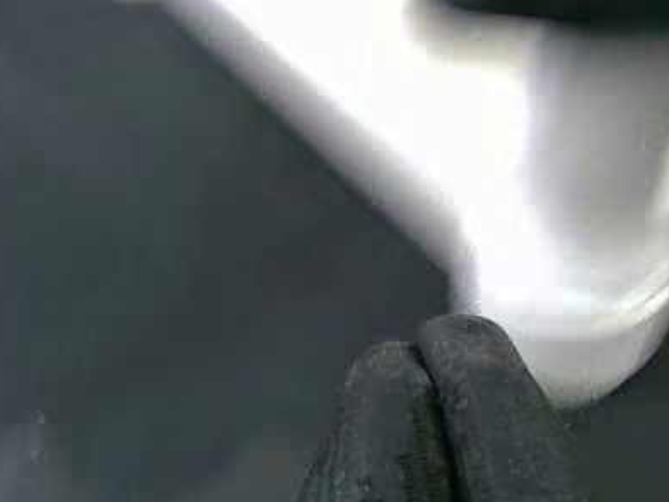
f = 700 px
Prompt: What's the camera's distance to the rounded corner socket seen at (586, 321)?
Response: Approx. 15.5 cm

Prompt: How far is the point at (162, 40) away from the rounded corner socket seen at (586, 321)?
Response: Approx. 22.8 cm

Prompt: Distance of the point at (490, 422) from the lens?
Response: Approx. 6.8 cm

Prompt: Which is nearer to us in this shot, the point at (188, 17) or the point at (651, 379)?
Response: The point at (651, 379)

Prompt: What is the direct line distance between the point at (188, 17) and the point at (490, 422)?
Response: Approx. 28.9 cm

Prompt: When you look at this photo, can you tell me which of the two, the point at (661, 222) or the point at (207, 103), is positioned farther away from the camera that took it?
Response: The point at (207, 103)

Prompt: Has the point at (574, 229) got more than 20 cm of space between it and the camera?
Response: Nope

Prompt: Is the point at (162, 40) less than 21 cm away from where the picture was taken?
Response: Nope

